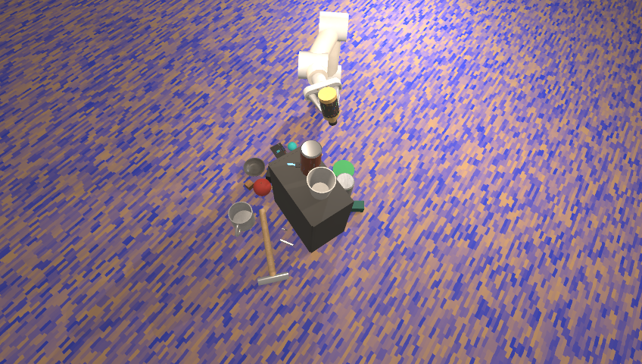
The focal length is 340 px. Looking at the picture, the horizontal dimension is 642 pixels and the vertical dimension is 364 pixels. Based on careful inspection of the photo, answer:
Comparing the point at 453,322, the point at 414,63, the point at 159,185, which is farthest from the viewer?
the point at 414,63

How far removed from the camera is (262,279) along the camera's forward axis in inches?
46.92

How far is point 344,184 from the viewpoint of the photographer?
129.0 centimetres

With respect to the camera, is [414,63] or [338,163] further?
[414,63]

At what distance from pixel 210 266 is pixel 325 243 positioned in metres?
0.436

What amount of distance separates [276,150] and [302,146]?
491 mm

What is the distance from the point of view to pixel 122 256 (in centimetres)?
122.9

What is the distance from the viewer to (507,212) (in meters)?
1.393

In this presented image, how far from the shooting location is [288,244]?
4.190ft

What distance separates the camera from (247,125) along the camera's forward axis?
5.018ft

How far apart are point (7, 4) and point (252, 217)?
189.3 centimetres

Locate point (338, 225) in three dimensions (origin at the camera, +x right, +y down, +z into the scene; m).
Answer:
(0.060, 0.154, 1.186)

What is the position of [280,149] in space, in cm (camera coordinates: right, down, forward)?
(-17.9, -14.2, 147.7)

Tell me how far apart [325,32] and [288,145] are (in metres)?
0.473

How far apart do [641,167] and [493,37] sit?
0.970 metres

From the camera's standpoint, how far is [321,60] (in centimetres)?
119.0

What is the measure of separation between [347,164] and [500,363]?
903 millimetres

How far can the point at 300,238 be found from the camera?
1281mm

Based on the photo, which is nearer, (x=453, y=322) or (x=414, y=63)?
(x=453, y=322)

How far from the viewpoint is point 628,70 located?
1.830 metres

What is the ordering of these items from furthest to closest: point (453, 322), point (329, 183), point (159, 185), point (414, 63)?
1. point (414, 63)
2. point (159, 185)
3. point (453, 322)
4. point (329, 183)

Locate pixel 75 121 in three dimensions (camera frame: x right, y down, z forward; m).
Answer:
(-1.093, -0.268, 1.491)

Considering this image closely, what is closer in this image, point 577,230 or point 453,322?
point 453,322
